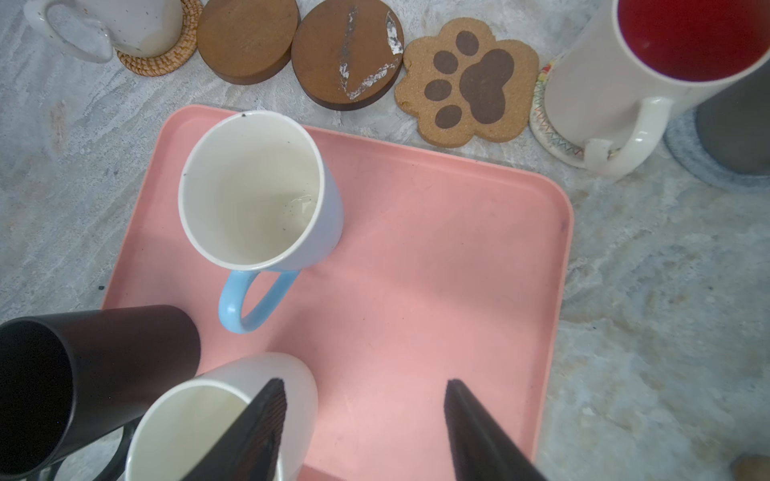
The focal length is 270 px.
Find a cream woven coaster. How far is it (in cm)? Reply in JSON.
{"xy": [156, 65], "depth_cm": 29.2}
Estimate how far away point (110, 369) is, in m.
0.166
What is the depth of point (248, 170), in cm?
18.3
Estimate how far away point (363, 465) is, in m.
0.218
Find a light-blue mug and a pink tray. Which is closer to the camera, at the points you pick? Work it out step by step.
Light-blue mug: at (231, 209), depth ≈ 18.2 cm
Pink tray: at (431, 299), depth ≈ 22.9 cm
Comparison: 18.2 < 22.9
Answer: light-blue mug
